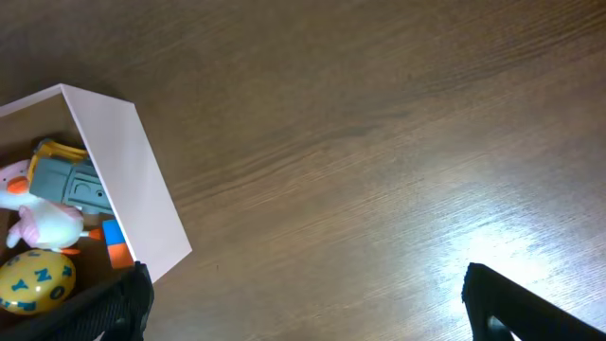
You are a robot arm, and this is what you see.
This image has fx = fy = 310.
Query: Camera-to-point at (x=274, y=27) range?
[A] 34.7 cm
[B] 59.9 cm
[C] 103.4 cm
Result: A
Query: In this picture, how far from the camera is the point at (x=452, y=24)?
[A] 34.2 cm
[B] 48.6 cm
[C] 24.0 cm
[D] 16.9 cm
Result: A
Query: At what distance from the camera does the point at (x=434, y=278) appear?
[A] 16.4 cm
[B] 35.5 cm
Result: B
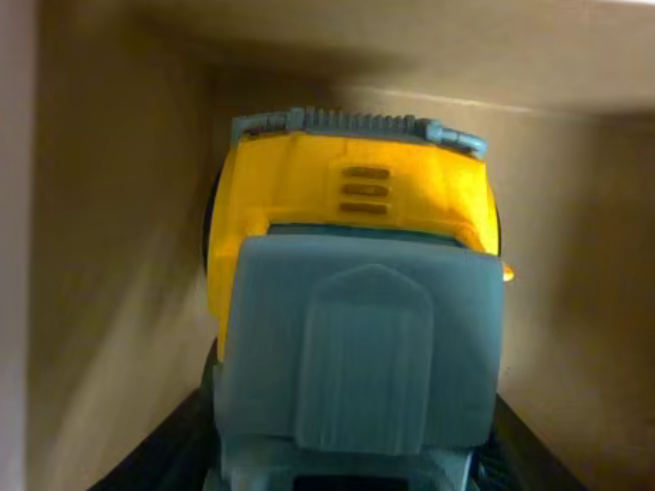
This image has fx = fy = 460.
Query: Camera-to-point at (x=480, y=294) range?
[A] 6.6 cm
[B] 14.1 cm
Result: A
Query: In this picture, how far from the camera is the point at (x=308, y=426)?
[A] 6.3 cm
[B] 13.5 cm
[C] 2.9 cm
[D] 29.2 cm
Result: A
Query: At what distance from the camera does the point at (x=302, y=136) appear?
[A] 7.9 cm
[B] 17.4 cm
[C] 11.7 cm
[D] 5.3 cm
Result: A
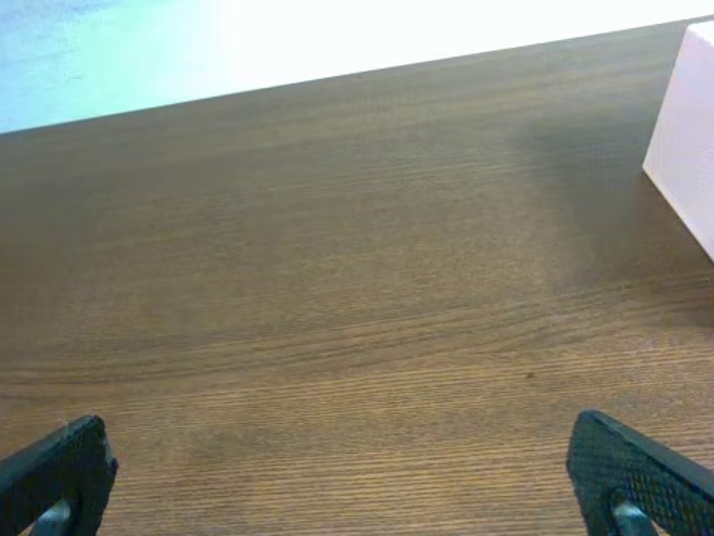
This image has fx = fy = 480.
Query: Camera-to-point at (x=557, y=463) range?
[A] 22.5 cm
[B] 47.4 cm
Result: A
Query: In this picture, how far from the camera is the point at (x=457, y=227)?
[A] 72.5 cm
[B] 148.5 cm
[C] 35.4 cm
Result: C
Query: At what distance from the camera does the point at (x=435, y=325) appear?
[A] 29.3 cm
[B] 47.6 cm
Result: A
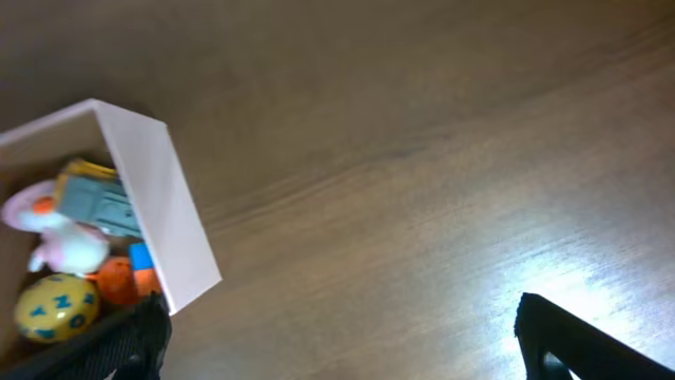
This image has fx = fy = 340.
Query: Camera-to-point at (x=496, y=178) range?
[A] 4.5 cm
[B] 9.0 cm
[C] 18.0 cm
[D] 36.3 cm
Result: D
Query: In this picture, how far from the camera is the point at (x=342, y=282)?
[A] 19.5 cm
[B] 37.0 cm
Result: B
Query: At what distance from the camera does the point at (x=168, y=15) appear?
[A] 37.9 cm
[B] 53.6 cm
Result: A
